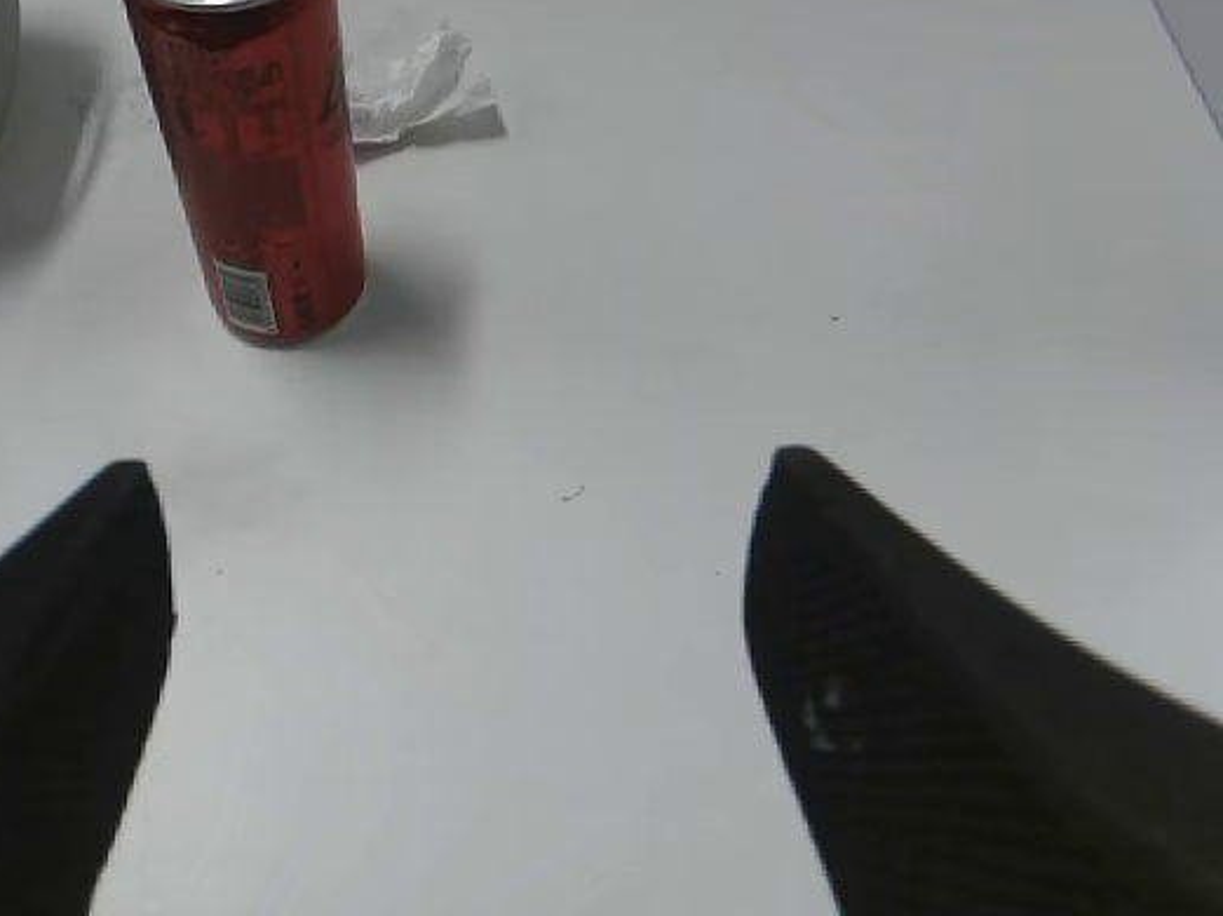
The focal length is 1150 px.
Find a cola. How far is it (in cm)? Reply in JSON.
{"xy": [249, 113], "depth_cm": 31.4}
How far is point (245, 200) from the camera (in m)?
0.34
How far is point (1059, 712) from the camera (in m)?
0.07
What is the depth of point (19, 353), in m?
0.40
